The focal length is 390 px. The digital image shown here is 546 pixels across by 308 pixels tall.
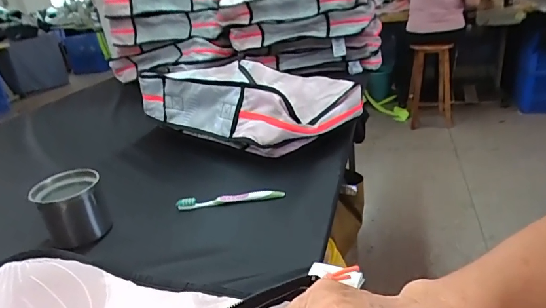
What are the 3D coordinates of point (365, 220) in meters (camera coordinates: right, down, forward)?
(0.429, 0.308, 1.790)

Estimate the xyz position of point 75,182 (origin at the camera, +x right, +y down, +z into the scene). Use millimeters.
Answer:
(-331, 48, 648)

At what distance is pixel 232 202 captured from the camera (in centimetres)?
68.2

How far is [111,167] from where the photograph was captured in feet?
2.881

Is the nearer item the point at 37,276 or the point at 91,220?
the point at 37,276

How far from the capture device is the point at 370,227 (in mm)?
1751

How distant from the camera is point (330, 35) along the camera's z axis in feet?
4.421

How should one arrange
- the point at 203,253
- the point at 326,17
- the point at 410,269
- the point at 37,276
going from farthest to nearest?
the point at 410,269, the point at 326,17, the point at 203,253, the point at 37,276

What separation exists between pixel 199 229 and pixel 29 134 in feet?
2.716

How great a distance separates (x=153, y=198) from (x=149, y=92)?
278 mm

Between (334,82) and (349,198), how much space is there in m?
0.349

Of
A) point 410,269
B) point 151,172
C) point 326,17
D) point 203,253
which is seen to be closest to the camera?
point 203,253

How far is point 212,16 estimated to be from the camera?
147.0 centimetres

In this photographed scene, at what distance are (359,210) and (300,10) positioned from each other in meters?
0.766

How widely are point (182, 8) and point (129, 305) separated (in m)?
1.343

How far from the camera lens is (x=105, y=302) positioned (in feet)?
1.267

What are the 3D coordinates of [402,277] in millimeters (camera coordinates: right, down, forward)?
(509, 485, 1520)

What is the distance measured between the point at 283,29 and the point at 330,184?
0.877 metres

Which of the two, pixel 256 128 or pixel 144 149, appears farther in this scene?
pixel 144 149

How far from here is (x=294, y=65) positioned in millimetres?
1474

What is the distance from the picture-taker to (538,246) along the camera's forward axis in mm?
291

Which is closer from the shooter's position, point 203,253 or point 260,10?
point 203,253

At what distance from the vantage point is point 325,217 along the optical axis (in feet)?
2.282
